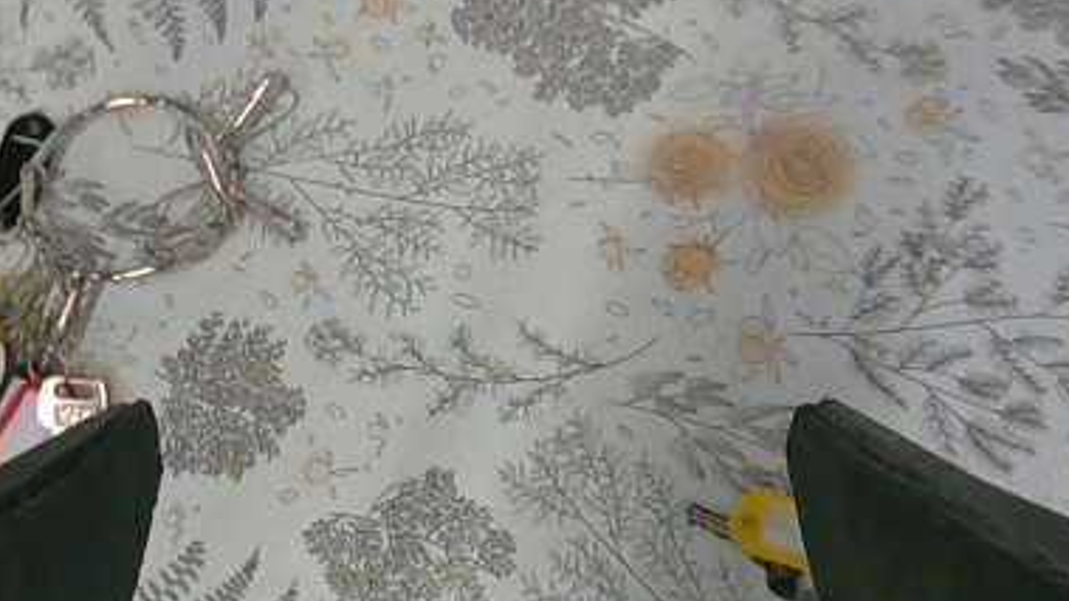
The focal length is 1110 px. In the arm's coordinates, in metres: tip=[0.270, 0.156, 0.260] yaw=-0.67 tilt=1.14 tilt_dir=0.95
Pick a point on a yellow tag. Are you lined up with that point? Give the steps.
Yellow tag: pixel (762, 523)
Where the gripper would land if lowered vertically: (574, 523)
Gap right in the image ≈ 0.065 m
Gap up in the image ≈ -0.001 m
Image right, in the arm's axes = (cos(yaw), sin(yaw)) = (cos(-0.67), sin(-0.67)) = (0.784, -0.621)
Image up, in the arm's axes = (-sin(yaw), cos(yaw)) = (0.621, 0.784)
Move = gap right · image right + gap up · image up = 0.065 · (0.784, -0.621) + (-0.001) · (0.621, 0.784) = (0.050, -0.041) m
Goal = tip + move = (0.270, 0.156) + (0.050, -0.041) = (0.320, 0.115) m
Length of the move = √(0.050² + (-0.041)²) = 0.065 m
Lined up (within 0.02 m)? 0.065 ≥ 0.02, so no
